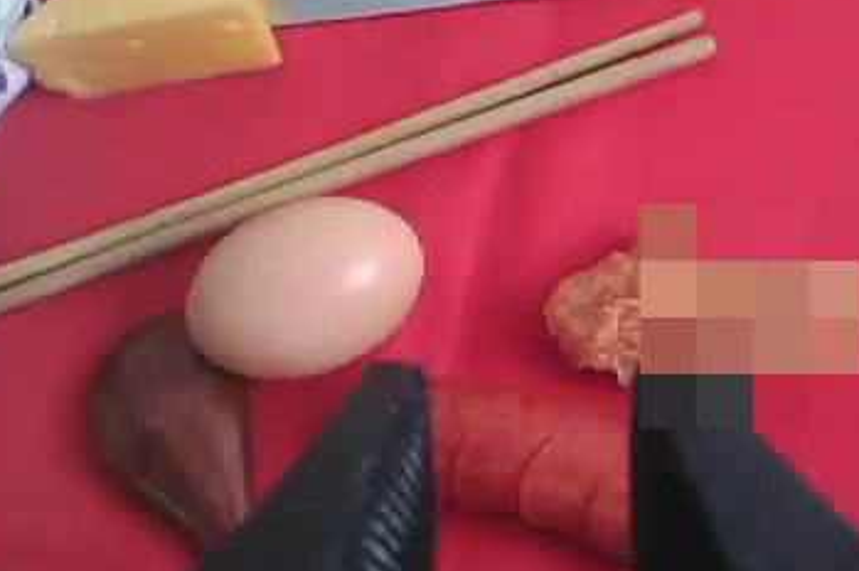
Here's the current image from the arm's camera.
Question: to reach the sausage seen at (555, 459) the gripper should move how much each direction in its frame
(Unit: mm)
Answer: 8 millimetres right; 92 millimetres down; 123 millimetres forward

